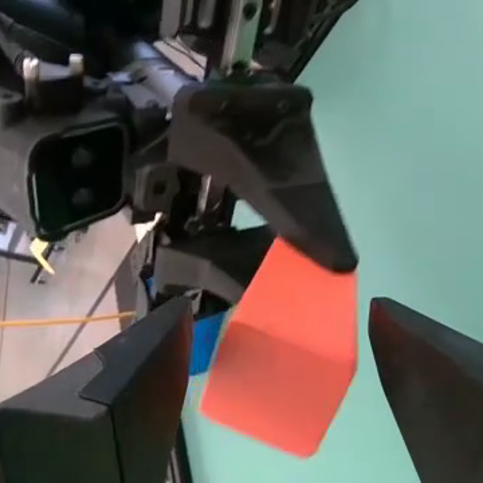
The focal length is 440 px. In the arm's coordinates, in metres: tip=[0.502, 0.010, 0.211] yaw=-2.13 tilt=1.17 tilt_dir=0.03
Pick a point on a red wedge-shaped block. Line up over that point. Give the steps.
Red wedge-shaped block: pixel (285, 362)
Going straight down, the gripper lands at: (284, 321)
Error right in the picture ≈ 0.007 m
Error up in the picture ≈ -0.012 m
Picture right, in the arm's axes = (cos(yaw), sin(yaw)) = (cos(-2.13), sin(-2.13)) = (-0.531, -0.848)
Picture up, in the arm's axes = (-sin(yaw), cos(yaw)) = (0.848, -0.531)
Move = error right · picture right + error up · picture up = 0.007 · (-0.531, -0.848) + (-0.012) · (0.848, -0.531) = (-0.014, 0.000) m
Goal = tip + move = (0.502, 0.010) + (-0.014, 0.000) = (0.488, 0.010) m
Distance to move = √((-0.014)² + 0.000²) = 0.014 m
Lined up to begin with (within 0.02 m)? 0.014 < 0.02, so yes
